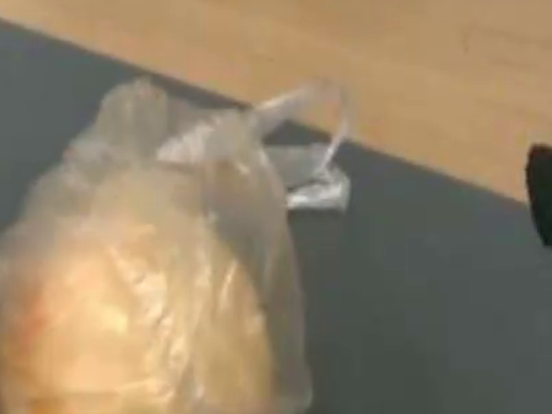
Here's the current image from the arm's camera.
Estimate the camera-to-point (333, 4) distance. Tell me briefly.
Looks like 364 millimeters.
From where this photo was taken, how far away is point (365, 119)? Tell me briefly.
295 millimeters, roughly.
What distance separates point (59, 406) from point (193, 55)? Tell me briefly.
I get 197 millimeters.
